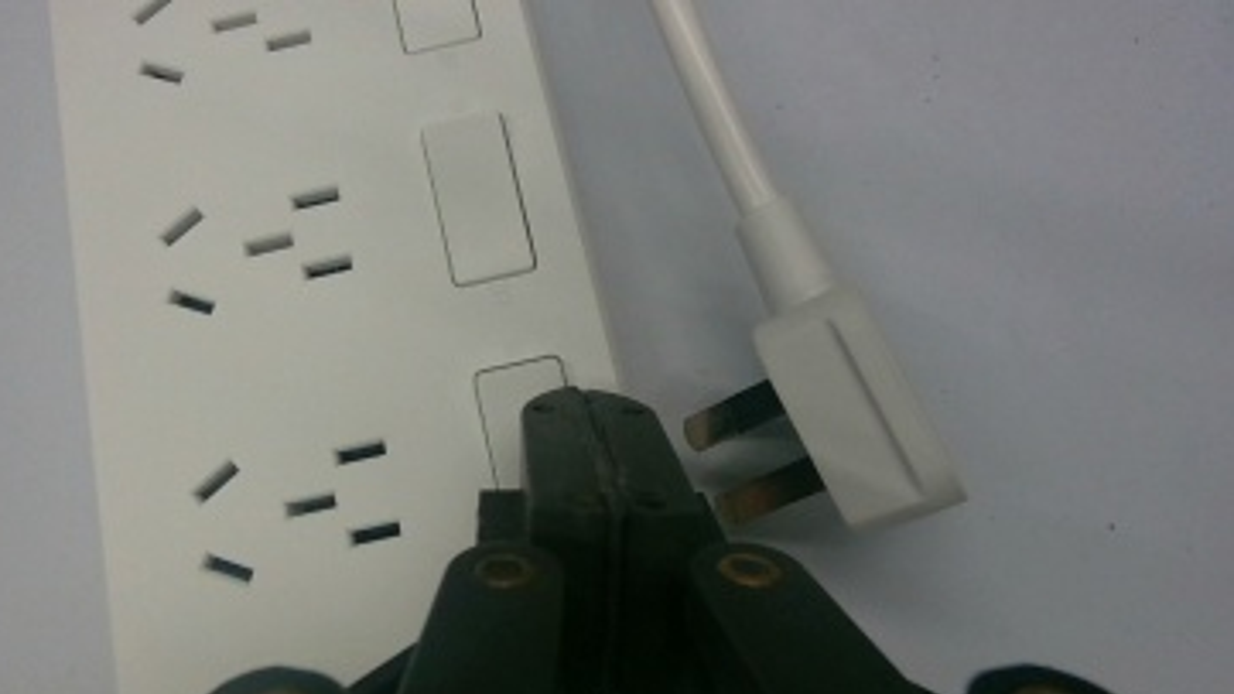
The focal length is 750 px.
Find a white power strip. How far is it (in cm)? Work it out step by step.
Location: (336, 295)
Edges: (91, 391), (602, 340)
Size in the image = √((602 − 91)² + (391 − 340)²) = 514 px
Physical size ≈ 8.3 cm
Depth = focal length × physical size ÷ size in the image = 750 × 8.3 ÷ 514 = 12.1 cm
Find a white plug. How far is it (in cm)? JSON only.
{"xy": [839, 391], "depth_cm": 10.2}
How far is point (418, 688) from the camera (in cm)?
5.7
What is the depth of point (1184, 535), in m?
0.127
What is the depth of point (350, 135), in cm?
12.6
